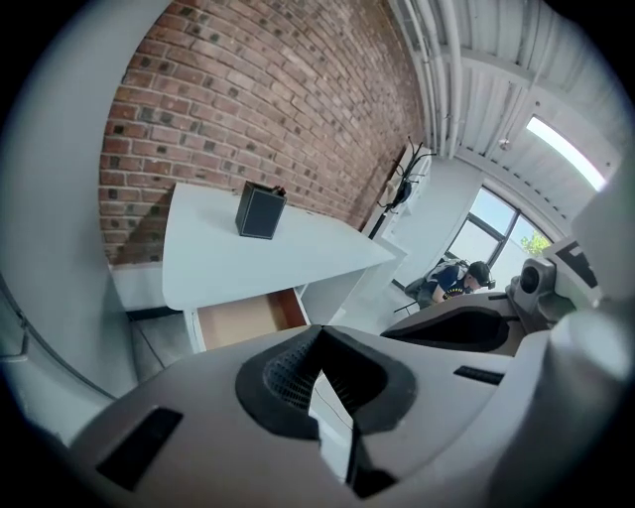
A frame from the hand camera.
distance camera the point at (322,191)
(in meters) About 1.029 meters.
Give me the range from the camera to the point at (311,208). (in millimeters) I'd say 1047 millimeters.
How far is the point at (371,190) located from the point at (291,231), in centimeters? Roughly 132.5 centimeters in a straight line.
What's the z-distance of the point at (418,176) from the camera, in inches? 47.6 inches, roughly.
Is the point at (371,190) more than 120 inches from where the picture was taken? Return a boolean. false
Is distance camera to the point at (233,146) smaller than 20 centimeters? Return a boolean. false
